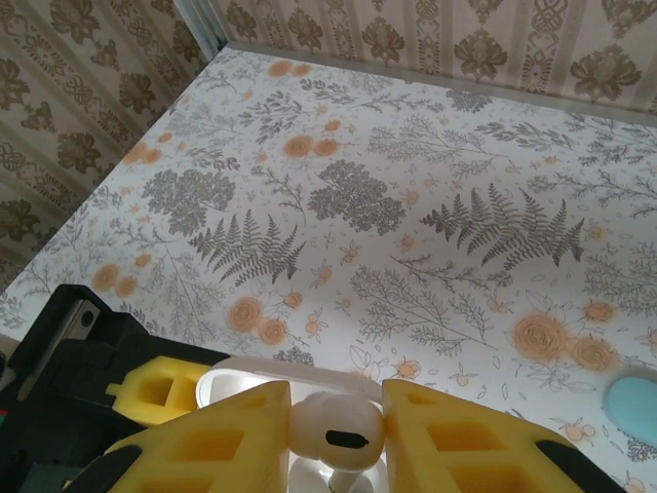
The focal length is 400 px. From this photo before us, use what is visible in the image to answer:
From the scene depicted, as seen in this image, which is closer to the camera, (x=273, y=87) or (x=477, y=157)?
(x=477, y=157)

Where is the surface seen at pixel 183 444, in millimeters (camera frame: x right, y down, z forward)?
(-25, 33, 67)

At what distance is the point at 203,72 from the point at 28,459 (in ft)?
2.279

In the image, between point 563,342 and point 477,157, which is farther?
point 477,157

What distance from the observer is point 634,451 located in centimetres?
29.7

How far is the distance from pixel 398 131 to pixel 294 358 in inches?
12.07

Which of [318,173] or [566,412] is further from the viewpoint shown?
[318,173]

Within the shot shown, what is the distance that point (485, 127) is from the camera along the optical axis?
0.480 meters

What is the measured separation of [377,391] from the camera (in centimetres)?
10.6

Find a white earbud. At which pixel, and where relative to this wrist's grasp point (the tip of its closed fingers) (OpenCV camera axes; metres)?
[334, 427], offset (-0.001, 0.001, -0.014)

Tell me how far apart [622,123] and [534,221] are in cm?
15.9

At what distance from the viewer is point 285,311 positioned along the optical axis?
0.428 metres

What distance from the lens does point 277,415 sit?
0.074 metres

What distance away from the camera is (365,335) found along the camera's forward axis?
393mm

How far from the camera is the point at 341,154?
51.7 cm

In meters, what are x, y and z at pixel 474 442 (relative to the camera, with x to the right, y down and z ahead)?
(0.026, 0.035, 0.071)

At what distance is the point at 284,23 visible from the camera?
2.139 feet

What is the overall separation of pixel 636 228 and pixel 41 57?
30.13 inches
